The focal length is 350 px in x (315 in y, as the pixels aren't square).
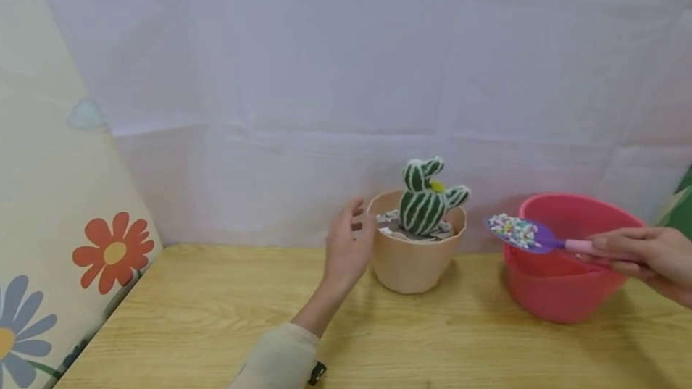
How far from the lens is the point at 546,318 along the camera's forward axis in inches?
22.19

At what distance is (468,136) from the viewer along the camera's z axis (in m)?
0.593

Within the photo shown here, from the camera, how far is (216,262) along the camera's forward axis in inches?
27.21

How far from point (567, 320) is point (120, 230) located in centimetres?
76.6

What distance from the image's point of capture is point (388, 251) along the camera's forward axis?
55.9 centimetres

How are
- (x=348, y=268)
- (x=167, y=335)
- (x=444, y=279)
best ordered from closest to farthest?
(x=348, y=268) < (x=167, y=335) < (x=444, y=279)

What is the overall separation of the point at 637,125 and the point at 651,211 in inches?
9.09

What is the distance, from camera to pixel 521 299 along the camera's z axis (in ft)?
1.887

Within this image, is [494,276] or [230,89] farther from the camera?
[494,276]

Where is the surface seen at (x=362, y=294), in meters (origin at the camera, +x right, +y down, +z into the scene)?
(0.029, 0.197, 0.620)

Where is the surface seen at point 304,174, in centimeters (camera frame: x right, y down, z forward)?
(-7.1, -3.7, 64.8)

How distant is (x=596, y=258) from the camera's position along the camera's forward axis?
43.0cm

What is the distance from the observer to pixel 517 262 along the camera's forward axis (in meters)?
0.557

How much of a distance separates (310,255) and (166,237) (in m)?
0.276

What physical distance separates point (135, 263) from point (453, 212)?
58.4cm

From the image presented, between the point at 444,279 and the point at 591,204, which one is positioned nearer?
the point at 591,204

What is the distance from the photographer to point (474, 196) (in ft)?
2.166

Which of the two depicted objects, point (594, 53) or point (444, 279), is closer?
point (594, 53)

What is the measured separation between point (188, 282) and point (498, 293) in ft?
1.853

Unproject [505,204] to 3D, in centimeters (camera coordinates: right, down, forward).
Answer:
(31.6, 2.2, 66.8)

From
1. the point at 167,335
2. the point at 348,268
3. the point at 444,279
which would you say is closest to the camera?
the point at 348,268

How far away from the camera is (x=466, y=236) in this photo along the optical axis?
69.8 cm

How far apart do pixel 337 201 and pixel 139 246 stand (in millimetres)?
359
